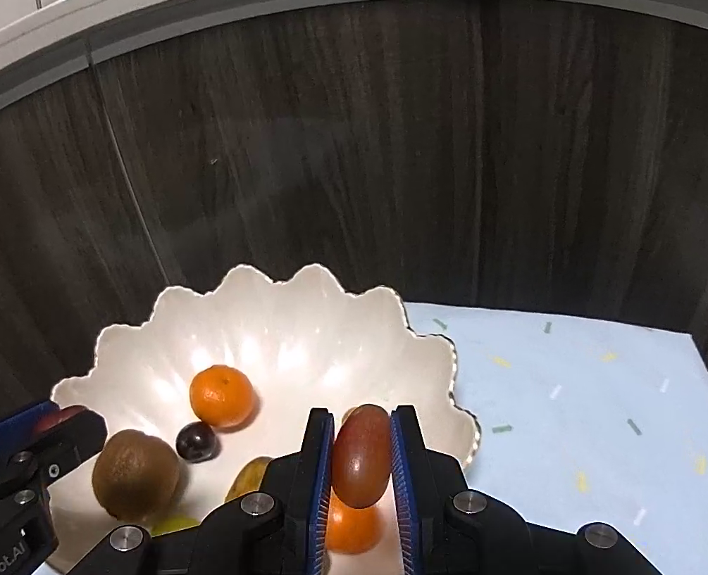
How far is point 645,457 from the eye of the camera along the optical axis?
9.20 inches

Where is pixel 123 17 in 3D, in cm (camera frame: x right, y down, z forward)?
(-21.1, -25.0, 30.1)

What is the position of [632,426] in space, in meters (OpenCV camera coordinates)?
(0.201, 0.098, 0.255)

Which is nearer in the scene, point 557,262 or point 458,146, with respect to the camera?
point 557,262

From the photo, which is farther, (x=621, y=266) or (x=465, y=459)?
(x=621, y=266)

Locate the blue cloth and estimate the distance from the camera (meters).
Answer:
(601, 420), 0.266 meters

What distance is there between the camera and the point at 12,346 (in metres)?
0.412

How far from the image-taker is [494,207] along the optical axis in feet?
1.931

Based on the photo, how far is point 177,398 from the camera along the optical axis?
31.6 cm

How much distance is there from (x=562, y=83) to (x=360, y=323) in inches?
13.07

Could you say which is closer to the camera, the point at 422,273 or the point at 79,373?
the point at 79,373

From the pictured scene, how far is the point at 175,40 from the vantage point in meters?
0.342

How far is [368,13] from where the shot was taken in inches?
15.87

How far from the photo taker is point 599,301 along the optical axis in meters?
0.448

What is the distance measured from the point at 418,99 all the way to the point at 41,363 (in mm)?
576

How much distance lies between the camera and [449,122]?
52.1cm

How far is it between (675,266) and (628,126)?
14.0 cm

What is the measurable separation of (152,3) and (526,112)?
1.367 ft
